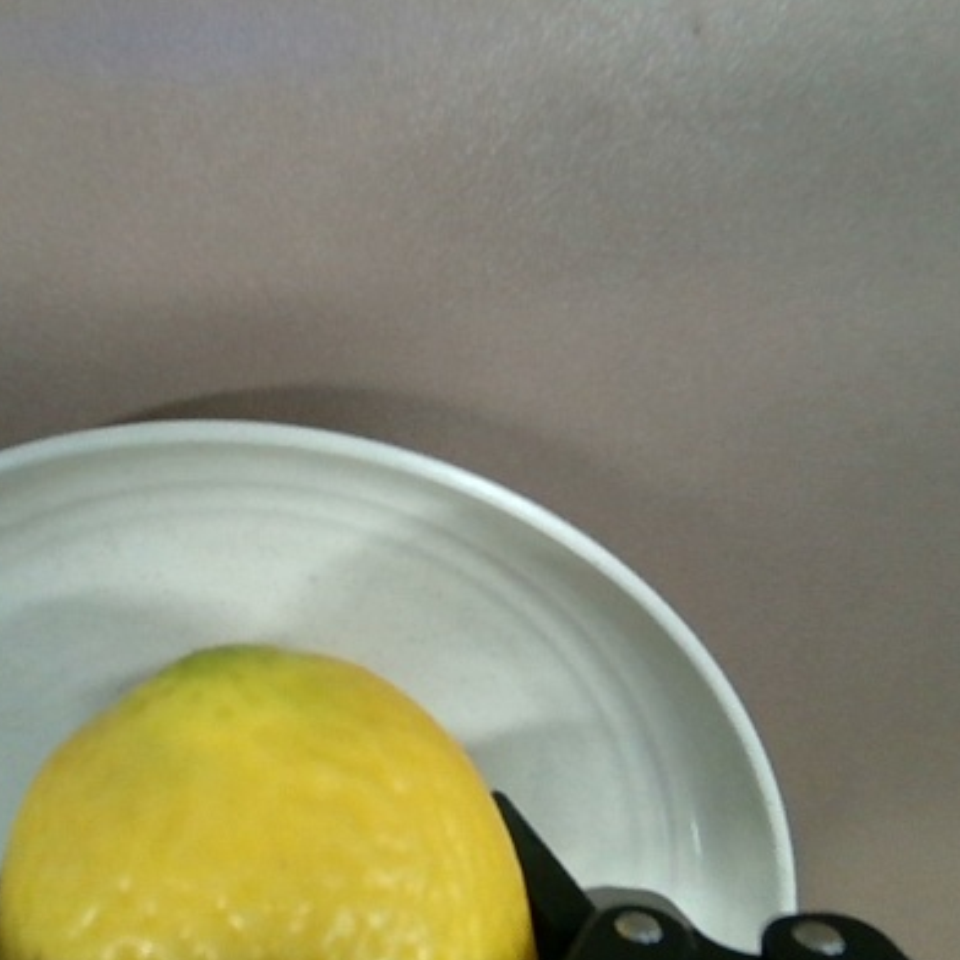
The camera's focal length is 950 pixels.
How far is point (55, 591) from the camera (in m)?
0.164
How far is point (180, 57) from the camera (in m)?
0.151
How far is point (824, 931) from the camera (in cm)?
10.7
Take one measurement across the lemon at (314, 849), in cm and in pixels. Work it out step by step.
Physical span ≈ 6.3 cm
Edge pixels: (6, 849), (513, 849)
Apparent span = 513 − 6 = 507 px
